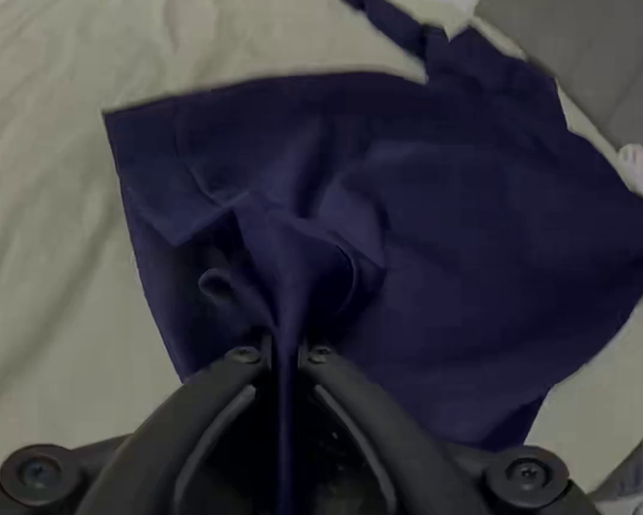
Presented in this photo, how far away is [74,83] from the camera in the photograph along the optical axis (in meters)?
0.238

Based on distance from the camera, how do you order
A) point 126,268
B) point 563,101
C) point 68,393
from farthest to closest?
point 563,101
point 126,268
point 68,393

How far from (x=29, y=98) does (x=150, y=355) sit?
0.270 metres

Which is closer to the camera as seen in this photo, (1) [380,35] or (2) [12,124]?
(2) [12,124]

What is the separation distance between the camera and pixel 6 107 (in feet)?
0.660

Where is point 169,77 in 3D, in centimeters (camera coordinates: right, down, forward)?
(-14.6, -17.1, 27.6)

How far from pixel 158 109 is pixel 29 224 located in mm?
135

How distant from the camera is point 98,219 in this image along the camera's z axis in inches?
7.31

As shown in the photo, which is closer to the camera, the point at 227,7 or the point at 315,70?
the point at 315,70

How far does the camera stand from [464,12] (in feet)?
2.839

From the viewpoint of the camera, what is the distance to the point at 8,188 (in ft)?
0.562

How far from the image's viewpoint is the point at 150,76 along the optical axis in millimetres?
270

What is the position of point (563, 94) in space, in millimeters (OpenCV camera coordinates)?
(609, -359, 641)

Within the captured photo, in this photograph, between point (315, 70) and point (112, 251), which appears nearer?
point (112, 251)

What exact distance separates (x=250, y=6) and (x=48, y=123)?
371 mm

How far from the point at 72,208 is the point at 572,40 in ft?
3.309

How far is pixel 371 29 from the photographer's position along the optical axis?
1.574 feet

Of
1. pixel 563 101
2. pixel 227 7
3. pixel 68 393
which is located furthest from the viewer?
pixel 563 101

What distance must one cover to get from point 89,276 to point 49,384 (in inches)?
2.64

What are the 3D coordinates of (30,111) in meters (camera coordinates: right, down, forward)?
(-0.258, -0.118, 0.208)

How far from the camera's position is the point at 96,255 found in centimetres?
17.5

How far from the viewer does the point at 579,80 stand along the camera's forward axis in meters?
0.596

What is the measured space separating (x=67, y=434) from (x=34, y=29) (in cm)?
48.0
